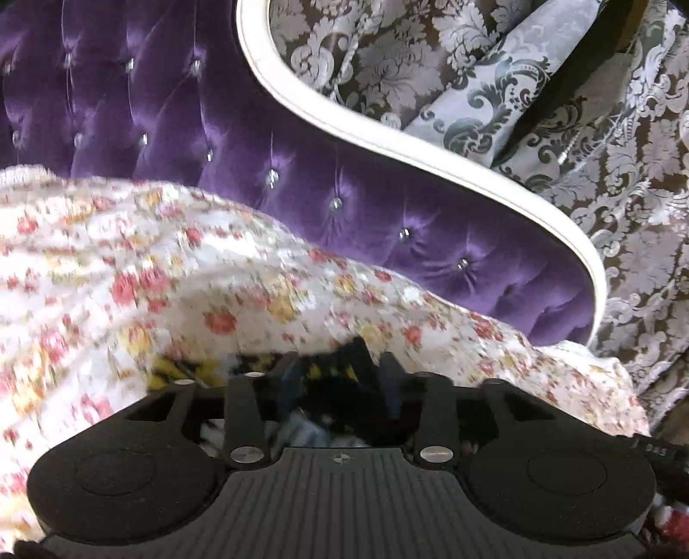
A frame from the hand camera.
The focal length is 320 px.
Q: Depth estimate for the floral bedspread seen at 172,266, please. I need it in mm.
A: 235 millimeters
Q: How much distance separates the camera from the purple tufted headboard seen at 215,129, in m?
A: 0.338 meters
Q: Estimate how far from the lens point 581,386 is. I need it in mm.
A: 409 millimeters
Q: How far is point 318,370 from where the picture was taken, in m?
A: 0.223 meters
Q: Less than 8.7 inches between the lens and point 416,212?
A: no
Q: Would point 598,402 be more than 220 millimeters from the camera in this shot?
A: yes
